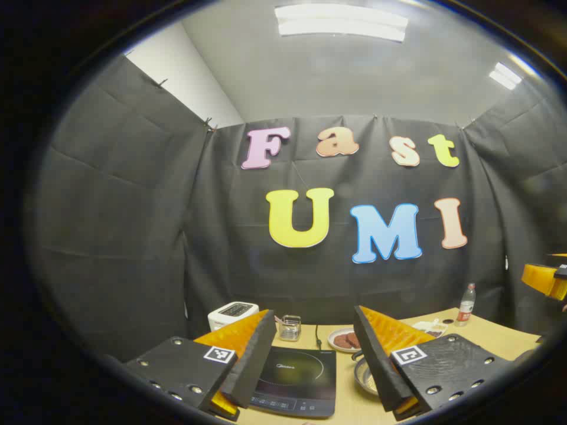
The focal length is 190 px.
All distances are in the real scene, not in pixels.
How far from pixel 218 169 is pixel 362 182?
0.89m

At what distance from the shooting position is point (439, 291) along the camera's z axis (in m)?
0.67

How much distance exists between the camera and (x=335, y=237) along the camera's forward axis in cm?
89.3

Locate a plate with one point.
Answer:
(345,340)

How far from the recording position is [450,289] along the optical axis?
0.64m

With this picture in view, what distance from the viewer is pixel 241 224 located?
1009mm

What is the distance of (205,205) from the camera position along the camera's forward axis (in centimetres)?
106.5

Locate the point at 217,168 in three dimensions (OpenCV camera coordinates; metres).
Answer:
(-0.439, -0.322, 1.156)

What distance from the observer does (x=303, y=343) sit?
0.59 m

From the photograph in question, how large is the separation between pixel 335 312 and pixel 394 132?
1.31 meters

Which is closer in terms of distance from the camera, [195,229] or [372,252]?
[372,252]

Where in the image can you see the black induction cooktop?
(295, 381)

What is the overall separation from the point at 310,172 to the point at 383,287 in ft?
2.62

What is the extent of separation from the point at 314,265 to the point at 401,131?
44.97 inches

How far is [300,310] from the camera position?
0.84 m

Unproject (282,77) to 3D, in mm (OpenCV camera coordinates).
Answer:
(-119, -1912, 1795)

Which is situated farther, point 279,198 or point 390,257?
point 279,198

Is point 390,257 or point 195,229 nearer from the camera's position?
point 390,257

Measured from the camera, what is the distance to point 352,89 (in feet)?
5.96
